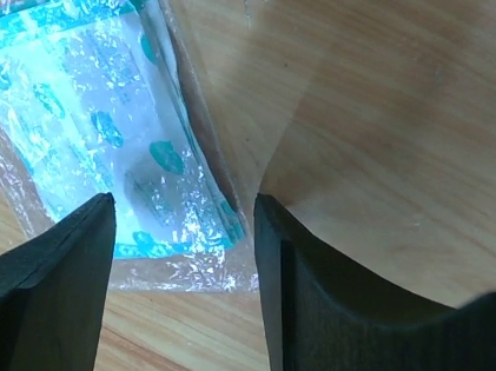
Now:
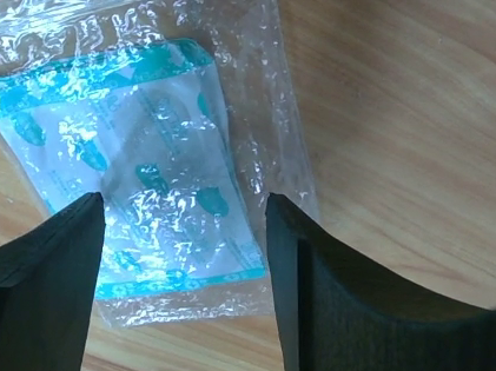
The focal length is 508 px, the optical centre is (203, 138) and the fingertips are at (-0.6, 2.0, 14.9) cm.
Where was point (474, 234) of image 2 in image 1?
out of view
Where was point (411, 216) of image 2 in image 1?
out of view
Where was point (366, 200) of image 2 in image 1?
[452, 201]
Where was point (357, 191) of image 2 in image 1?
[440, 189]
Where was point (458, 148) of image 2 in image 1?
out of view
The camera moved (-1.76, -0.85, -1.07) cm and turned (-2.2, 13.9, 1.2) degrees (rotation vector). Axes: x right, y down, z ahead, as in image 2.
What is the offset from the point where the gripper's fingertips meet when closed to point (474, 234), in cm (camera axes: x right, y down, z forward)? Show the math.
In image 1: out of view, so can't triangulate
Depth by eye ≈ 15.7 cm
Right of the camera = (x − centre x) × depth ÷ focal length = (474 − 203) × 15.7 ÷ 508 = 8.4 cm
Down from the camera = (y − centre y) × depth ÷ focal length = (234 − 138) × 15.7 ÷ 508 = 3.0 cm
Offset = (right, down, depth) − fingertips = (8.4, 3.0, 15.7) − (-0.6, 2.0, 14.9) = (9.0, 1.0, 0.8) cm
Between the fingers? no
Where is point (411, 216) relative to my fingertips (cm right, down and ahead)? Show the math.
In image 1: out of view, so can't triangulate
Depth by eye ≈ 15.5 cm
Right of the camera = (x − centre x) × depth ÷ focal length = (411 − 203) × 15.5 ÷ 508 = 6.3 cm
Down from the camera = (y − centre y) × depth ÷ focal length = (216 − 138) × 15.5 ÷ 508 = 2.4 cm
Offset = (right, down, depth) − fingertips = (6.3, 2.4, 15.5) − (-0.6, 2.0, 14.9) = (6.9, 0.4, 0.6) cm
Between the fingers? no
